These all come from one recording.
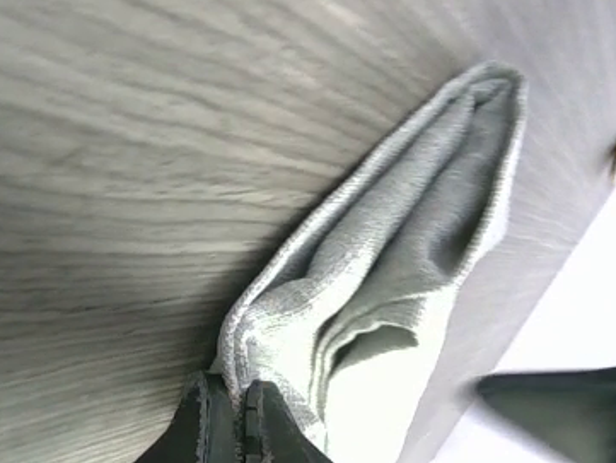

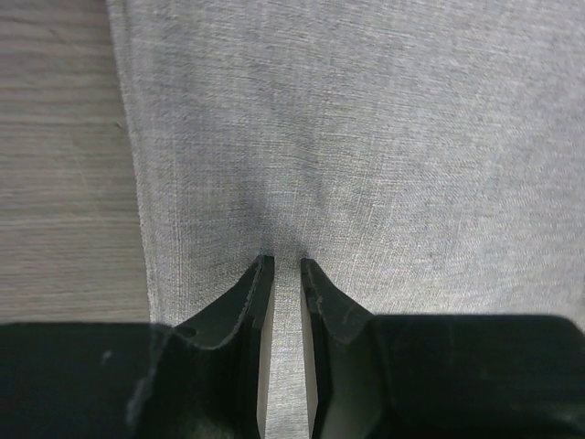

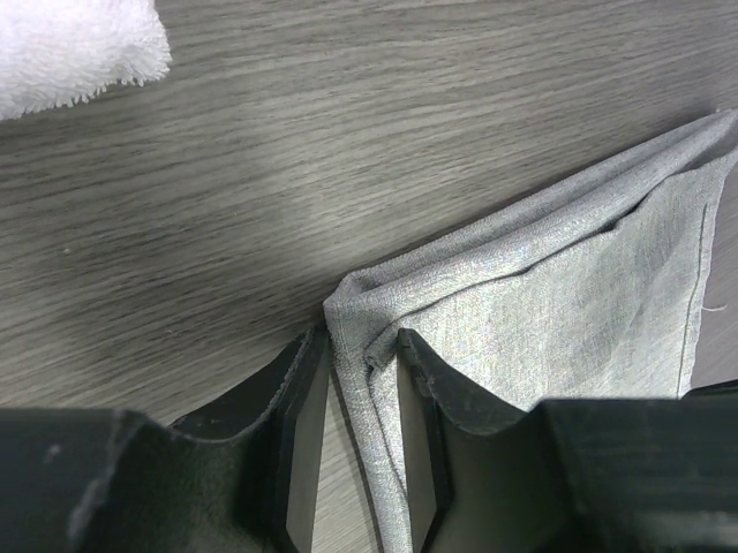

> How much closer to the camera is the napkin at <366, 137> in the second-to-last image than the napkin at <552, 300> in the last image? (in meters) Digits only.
0.071
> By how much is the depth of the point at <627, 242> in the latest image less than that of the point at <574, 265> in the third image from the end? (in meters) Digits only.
0.579
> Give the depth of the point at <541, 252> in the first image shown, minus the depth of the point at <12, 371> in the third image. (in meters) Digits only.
0.452
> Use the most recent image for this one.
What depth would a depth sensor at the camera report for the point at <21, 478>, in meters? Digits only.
0.031
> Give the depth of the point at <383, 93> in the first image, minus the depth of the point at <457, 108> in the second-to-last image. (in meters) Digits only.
0.028
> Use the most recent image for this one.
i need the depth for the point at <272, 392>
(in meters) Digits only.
0.088
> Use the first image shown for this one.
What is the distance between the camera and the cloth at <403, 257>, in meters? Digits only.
0.176
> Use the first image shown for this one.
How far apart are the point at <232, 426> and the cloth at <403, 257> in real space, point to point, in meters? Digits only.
0.083
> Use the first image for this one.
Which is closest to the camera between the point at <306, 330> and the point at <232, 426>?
point at <232, 426>
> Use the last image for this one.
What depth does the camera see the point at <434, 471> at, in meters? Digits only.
0.065
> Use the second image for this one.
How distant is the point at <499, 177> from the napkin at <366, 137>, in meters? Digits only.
0.067
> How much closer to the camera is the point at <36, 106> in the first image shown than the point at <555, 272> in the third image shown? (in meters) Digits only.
0.113
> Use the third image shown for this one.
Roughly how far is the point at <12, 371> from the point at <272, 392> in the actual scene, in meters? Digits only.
0.074
